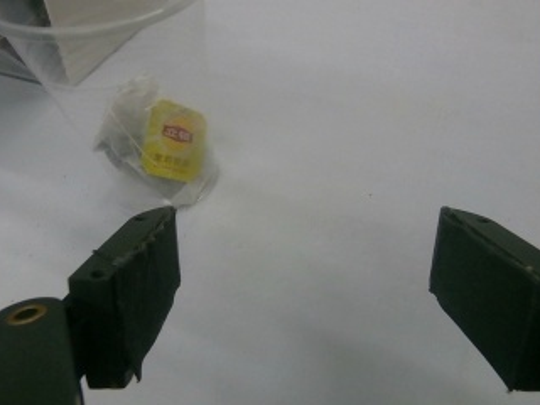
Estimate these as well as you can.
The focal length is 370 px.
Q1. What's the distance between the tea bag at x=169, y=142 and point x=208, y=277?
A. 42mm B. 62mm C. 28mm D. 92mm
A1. B

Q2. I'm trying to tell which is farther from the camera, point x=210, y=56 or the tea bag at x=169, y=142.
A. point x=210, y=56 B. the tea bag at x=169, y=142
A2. A

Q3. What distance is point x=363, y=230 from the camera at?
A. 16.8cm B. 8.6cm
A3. A

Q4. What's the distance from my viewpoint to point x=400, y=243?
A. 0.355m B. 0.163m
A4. B

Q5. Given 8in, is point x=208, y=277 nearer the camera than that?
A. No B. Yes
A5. B

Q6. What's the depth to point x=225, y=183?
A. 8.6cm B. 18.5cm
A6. B

